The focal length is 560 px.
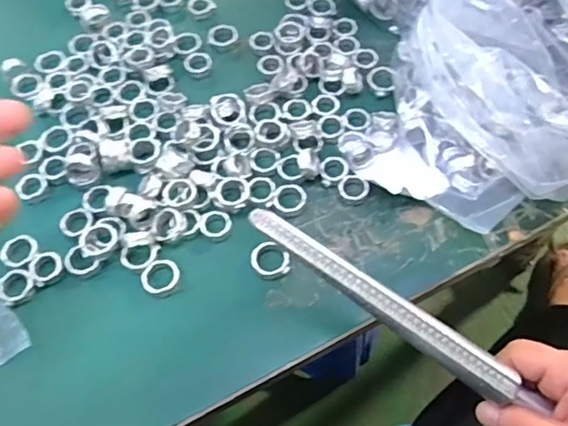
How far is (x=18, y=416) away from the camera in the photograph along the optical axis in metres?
0.351

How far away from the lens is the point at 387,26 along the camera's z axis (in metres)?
0.462

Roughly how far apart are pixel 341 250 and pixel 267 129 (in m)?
0.108

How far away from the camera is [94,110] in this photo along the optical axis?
1.415 feet

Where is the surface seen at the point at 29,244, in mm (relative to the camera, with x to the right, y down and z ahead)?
(-169, 21, 382)

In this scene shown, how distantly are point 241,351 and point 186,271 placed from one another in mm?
63

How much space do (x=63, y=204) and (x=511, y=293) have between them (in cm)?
92.6

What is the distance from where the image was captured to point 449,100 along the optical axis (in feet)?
1.130

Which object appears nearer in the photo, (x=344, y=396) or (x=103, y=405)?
(x=103, y=405)

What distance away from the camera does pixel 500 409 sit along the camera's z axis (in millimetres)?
320

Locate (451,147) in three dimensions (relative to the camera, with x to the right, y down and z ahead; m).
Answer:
(0.117, -0.045, 0.380)

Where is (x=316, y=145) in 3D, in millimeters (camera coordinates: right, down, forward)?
(24, -50, 408)

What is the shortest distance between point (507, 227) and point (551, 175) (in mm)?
57

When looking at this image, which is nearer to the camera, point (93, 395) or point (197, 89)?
point (93, 395)

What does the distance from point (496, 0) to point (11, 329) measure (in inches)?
14.83

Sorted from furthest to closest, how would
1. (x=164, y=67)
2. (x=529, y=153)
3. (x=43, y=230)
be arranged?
1. (x=164, y=67)
2. (x=43, y=230)
3. (x=529, y=153)

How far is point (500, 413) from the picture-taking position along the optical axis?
1.049ft

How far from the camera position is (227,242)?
37.5 cm

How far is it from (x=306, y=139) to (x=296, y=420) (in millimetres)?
727

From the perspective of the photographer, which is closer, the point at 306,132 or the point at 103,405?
the point at 103,405

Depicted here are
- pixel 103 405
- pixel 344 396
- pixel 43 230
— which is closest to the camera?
pixel 103 405

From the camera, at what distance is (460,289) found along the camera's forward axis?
3.566 ft

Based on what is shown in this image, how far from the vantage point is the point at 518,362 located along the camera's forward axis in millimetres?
321
